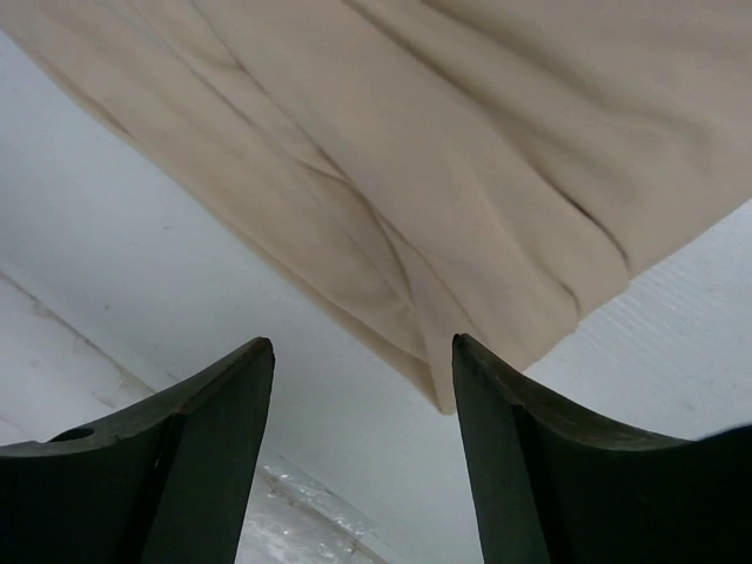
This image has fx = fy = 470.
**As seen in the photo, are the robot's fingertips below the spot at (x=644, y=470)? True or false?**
False

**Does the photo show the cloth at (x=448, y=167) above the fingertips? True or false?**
True

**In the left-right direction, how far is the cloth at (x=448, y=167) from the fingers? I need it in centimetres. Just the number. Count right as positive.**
3.6

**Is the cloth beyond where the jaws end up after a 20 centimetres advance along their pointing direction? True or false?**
False

